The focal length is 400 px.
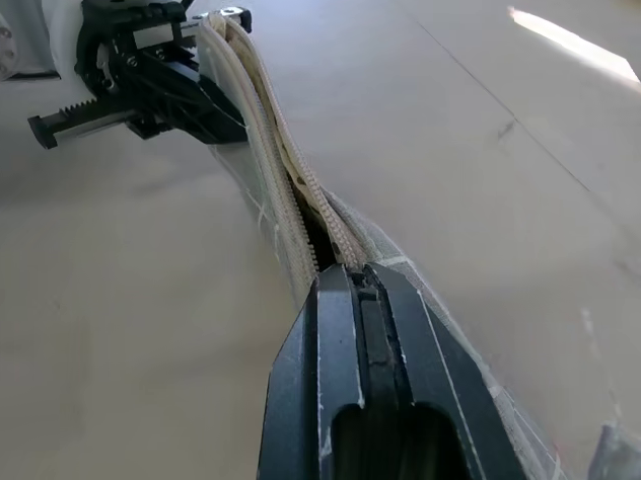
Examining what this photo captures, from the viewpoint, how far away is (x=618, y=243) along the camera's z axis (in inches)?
9.64

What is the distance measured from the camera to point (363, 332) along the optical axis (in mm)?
68

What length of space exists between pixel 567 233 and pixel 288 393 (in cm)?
24.8

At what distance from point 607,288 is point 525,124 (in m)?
0.145

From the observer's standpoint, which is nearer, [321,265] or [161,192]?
[321,265]

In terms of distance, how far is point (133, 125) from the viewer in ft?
0.681

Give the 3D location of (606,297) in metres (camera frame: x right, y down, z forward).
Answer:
(0.160, 0.032, 0.223)

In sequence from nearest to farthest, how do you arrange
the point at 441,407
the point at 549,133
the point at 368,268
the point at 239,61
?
the point at 441,407 < the point at 368,268 < the point at 239,61 < the point at 549,133

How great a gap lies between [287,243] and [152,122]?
145mm

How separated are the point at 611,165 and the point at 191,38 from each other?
11.42 inches

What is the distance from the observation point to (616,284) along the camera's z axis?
22.8cm

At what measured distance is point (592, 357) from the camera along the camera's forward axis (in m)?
0.201

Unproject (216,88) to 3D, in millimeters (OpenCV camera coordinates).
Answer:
(-43, -63, 164)

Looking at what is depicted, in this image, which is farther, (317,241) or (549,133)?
(549,133)

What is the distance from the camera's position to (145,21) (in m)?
0.181

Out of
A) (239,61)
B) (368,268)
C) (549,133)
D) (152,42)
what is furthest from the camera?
(549,133)

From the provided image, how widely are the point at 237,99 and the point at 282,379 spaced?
100 millimetres

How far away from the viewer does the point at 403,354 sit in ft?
0.208

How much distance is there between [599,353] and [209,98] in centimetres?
22.6

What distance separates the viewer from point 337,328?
0.067 metres

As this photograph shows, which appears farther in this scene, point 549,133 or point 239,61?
point 549,133

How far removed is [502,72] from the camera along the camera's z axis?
0.353 m

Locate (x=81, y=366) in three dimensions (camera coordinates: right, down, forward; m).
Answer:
(-0.112, 0.059, 0.184)
